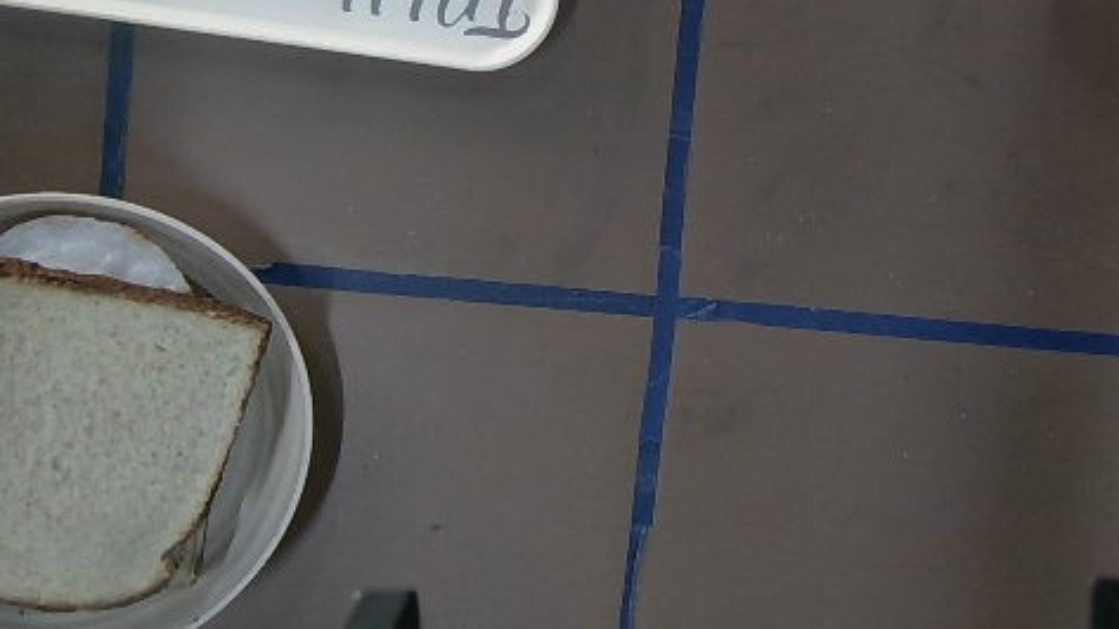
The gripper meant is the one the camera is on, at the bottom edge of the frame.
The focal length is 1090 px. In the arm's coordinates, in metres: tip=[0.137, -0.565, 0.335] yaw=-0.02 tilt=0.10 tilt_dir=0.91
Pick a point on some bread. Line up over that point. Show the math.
Bread: at (102, 388)
Where the gripper would land: (654, 330)
Offset right in the picture ≈ -0.234 m
Offset up in the picture ≈ -0.016 m
Picture right, in the arm's axes = (cos(yaw), sin(yaw)) = (cos(-0.02), sin(-0.02)) = (1.000, -0.020)
Picture up, in the arm's axes = (-sin(yaw), cos(yaw)) = (0.020, 1.000)
Move = offset right × picture right + offset up × picture up = -0.234 × (1.000, -0.020) + (-0.016) × (0.020, 1.000) = (-0.234, -0.011) m
Target = tip + move = (0.137, -0.565) + (-0.234, -0.011) = (-0.097, -0.576) m
Length of the move = √((-0.234)² + (-0.011)²) = 0.234 m
Lined up to begin with (within 0.02 m)? 0.234 ≥ 0.02, so no
